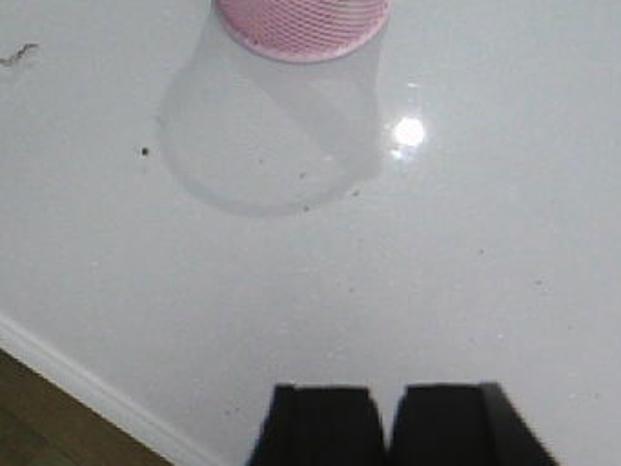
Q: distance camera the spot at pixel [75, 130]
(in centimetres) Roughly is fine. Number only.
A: 38
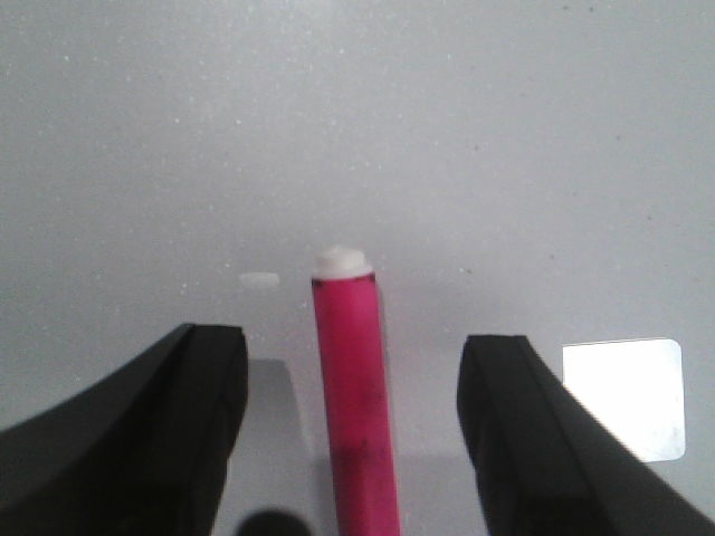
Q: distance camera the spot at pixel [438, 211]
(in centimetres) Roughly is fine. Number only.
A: 14
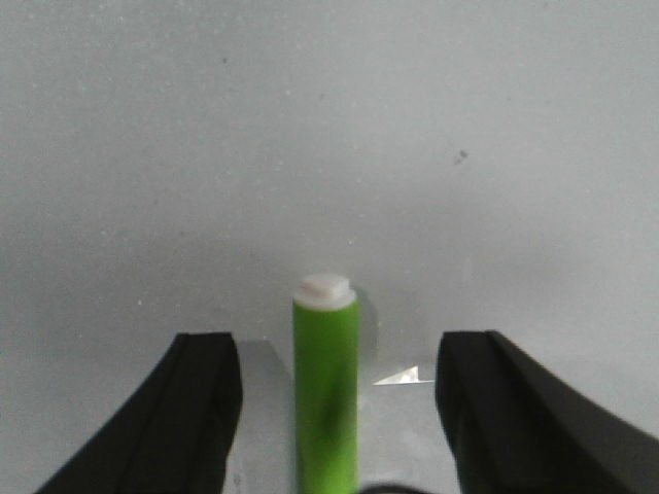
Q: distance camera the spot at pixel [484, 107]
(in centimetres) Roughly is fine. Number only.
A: 12
